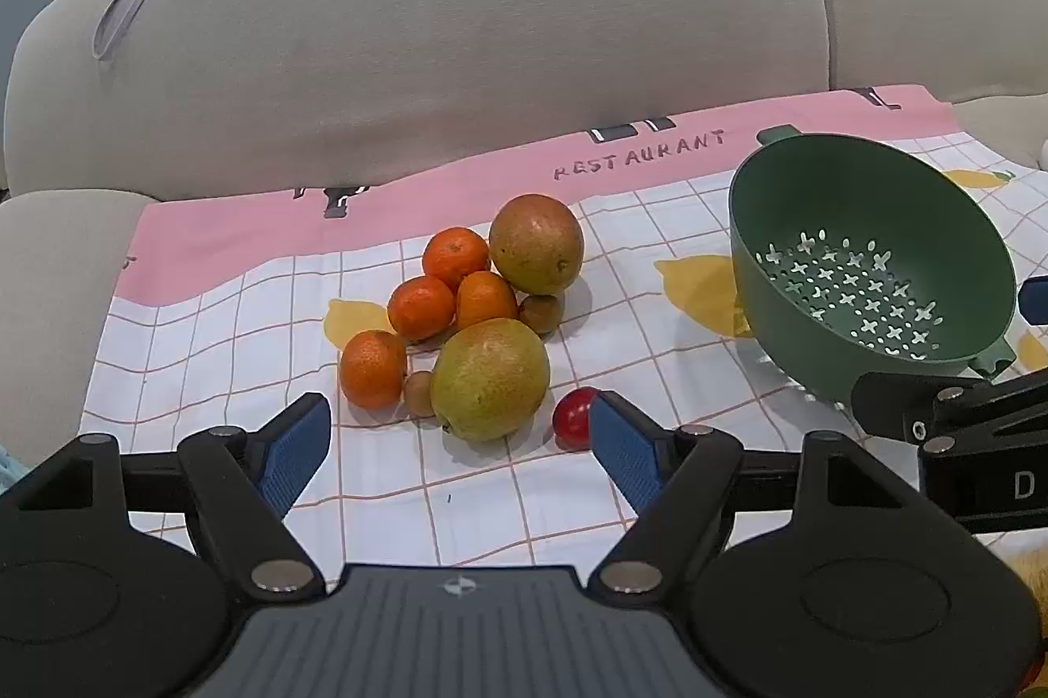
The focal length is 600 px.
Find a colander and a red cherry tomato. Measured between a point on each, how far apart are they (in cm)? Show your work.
Colander: pixel (868, 264), depth ≈ 35.8 cm
Red cherry tomato: pixel (572, 411), depth ≈ 30.5 cm
Gap in the image plane ≈ 25.0 cm
Depth gap = 35.8 - 30.5 = 5.3 cm
Straight-line distance = √(gap in the image plane² + depth gap²) = √(25.0² + 5.3²) = 25.6 cm
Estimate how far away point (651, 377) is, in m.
0.331
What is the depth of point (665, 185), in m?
0.467
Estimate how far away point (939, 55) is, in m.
0.526
